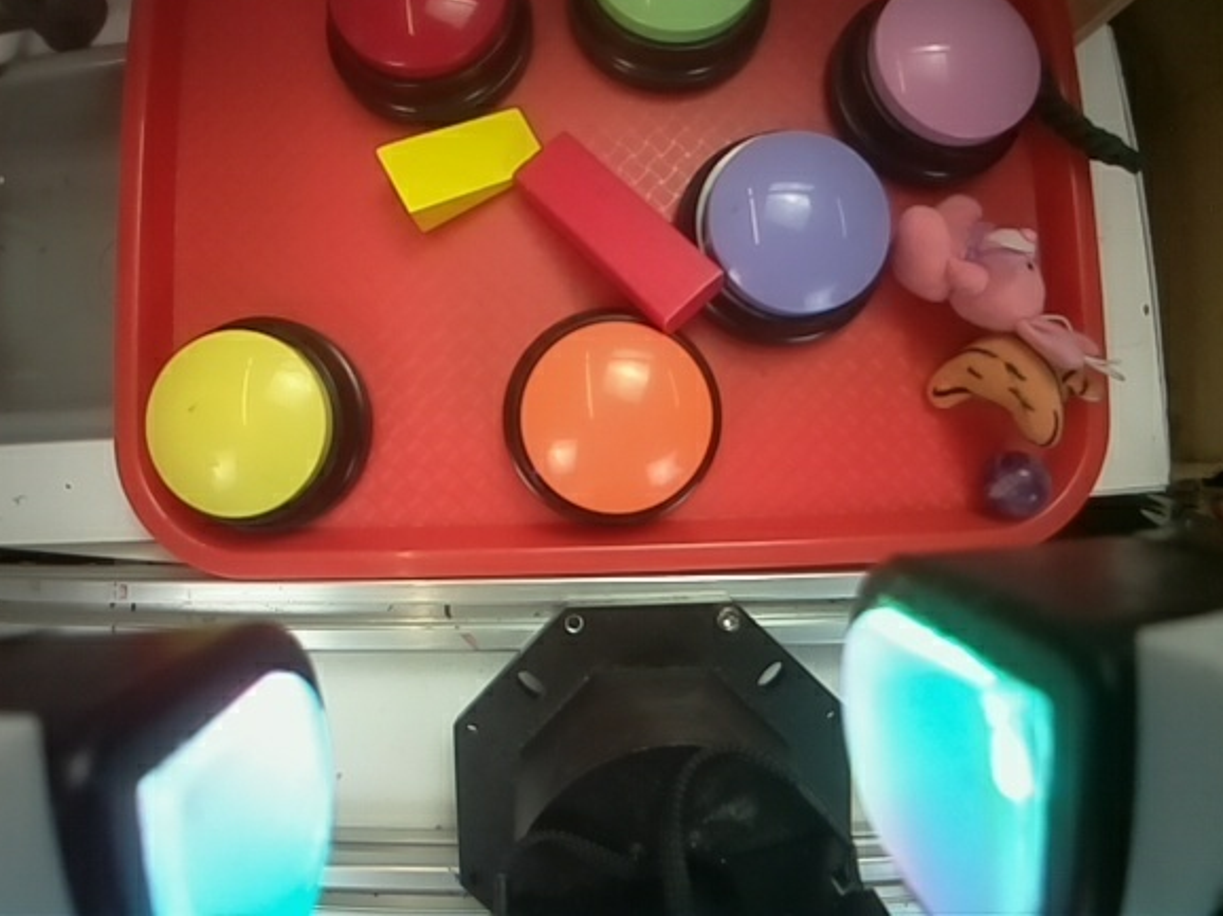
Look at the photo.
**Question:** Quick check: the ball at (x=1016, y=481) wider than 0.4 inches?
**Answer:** yes

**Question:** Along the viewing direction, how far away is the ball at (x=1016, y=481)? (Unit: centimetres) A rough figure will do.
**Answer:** 28 centimetres, roughly.

